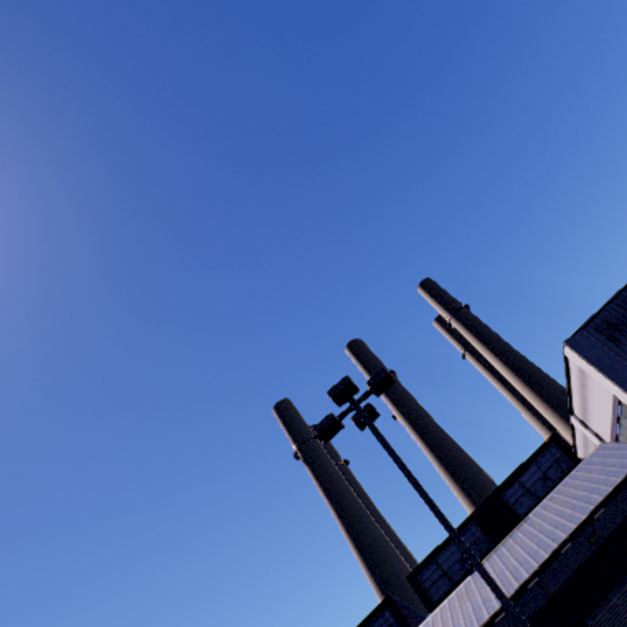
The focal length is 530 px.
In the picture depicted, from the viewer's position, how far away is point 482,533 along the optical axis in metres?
28.5

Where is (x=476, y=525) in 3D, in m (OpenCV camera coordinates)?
(8.90, 11.01, 28.82)

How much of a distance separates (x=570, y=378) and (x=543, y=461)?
747cm

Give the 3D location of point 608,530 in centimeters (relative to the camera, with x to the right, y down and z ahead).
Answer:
(1331, 955, 2344)

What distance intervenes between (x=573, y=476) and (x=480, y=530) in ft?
21.1

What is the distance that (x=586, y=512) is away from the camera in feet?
63.0

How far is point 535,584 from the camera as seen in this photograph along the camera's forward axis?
23818mm

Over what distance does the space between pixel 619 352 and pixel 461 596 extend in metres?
12.4

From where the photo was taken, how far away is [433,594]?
2834 centimetres

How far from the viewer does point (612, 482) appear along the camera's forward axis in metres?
19.4

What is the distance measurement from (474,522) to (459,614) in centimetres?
763

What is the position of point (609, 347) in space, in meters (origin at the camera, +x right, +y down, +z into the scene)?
(11.93, 1.32, 19.99)

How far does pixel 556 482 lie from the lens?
91.6 ft

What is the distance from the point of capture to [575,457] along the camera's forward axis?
92.1 feet

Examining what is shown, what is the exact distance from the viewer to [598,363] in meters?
19.7

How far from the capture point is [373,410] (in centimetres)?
1508

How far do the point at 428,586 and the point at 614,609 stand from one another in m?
9.19

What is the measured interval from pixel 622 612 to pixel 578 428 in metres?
8.60
